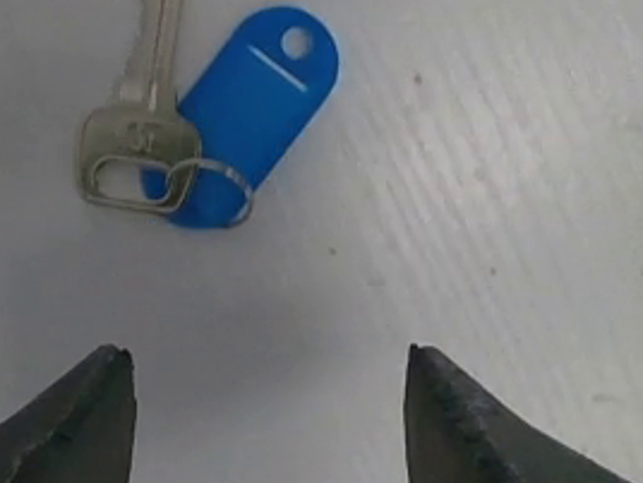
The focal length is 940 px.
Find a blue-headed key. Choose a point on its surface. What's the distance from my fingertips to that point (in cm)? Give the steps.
Where the fingertips would meet: at (273, 361), depth ≈ 14.9 cm
Blue-headed key: at (267, 80), depth ≈ 17.9 cm
Ahead = object depth - fingertip depth = 17.9 - 14.9 = 3.0 cm
Right of the fingertips ≈ -0.1 cm
Down from the fingertips ≈ -5.0 cm
Total distance = √(ahead² + right² + down²) = √(3.0² + (-0.1)² + (-5.0)²) = 5.8 cm
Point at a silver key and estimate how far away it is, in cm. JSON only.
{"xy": [140, 130], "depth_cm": 18.1}
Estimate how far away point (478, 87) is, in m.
0.185
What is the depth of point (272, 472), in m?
0.193
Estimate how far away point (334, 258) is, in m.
0.188
